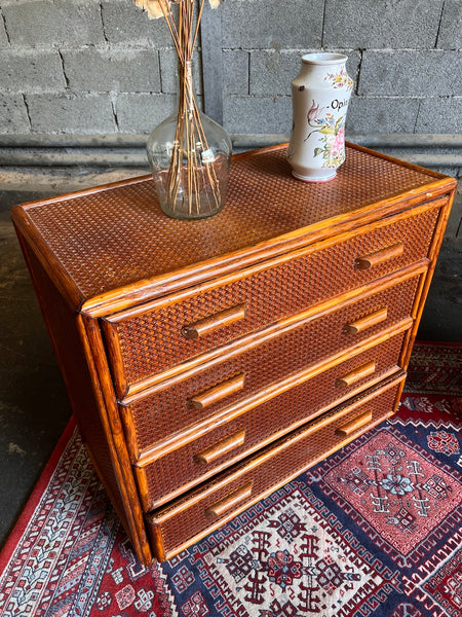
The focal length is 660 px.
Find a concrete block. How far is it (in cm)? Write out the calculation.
Location: (283, 70)
Endpoints: (251, 75), (358, 59)
Apparent size = √((358 − 251)² + (75 − 59)²) = 108 px
Actual size ≈ 42.3 cm
Depth = focal length × actual size / apparent size = 660 × 42.3 / 108 = 258.5 cm
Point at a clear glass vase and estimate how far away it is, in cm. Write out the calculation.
Location: (190, 157)
Endpoints: (186, 63), (194, 217)
Apparent size = √((194 − 186)² + (217 − 63)²) = 154 px
Actual size ≈ 30.2 cm
Depth = focal length × actual size / apparent size = 660 × 30.2 / 154 = 129.4 cm
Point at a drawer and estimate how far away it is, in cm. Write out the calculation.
Location: (256, 298)
Endpoints: (111, 360), (434, 221)
Apparent size = √((434 − 111)² + (360 − 221)²) = 352 px
Actual size ≈ 66.3 cm
Depth = focal length × actual size / apparent size = 660 × 66.3 / 352 = 124.3 cm
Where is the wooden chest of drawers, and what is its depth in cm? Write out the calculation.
Location: (231, 328)
Endpoints: (80, 424), (453, 189)
Apparent size = √((453 − 80)² + (424 − 189)²) = 441 px
Actual size ≈ 89.1 cm
Depth = focal length × actual size / apparent size = 660 × 89.1 / 441 = 133.3 cm
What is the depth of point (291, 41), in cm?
250.7
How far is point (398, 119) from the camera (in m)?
2.70
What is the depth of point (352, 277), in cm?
139.5
